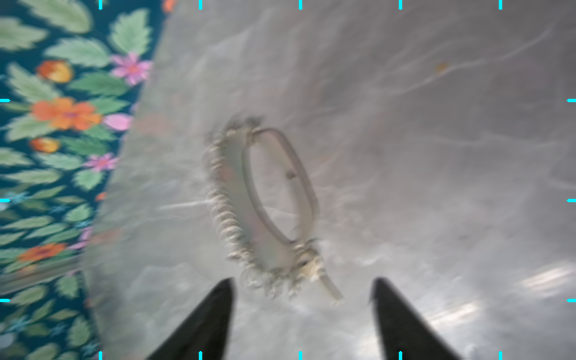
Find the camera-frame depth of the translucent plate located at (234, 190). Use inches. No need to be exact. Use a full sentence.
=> In this image, the depth of the translucent plate located at (234, 190) is roughly 10 inches.
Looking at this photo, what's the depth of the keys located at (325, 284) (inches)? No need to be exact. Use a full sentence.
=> From the viewpoint of this photo, the keys located at (325, 284) are 8 inches away.
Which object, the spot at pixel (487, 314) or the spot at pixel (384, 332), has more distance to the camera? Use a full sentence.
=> Between the spot at pixel (384, 332) and the spot at pixel (487, 314), the one that lies farther from the camera is the spot at pixel (487, 314).
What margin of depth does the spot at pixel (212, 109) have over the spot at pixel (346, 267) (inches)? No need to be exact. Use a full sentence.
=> Relative to the camera, the spot at pixel (212, 109) is deeper than the spot at pixel (346, 267) by 3 inches.
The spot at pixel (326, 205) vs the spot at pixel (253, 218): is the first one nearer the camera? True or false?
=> True
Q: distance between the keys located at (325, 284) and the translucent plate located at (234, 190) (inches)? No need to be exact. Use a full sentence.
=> The actual distance between the keys located at (325, 284) and the translucent plate located at (234, 190) is close to 6 inches.
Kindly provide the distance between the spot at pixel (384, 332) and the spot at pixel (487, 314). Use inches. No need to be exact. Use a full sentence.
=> The spot at pixel (384, 332) and the spot at pixel (487, 314) sit about 5 inches from each other.
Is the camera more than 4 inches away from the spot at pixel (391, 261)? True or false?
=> True
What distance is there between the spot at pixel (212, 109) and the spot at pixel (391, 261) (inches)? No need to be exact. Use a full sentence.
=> In the real scene, the spot at pixel (212, 109) and the spot at pixel (391, 261) are separated by 10 inches, point to point.
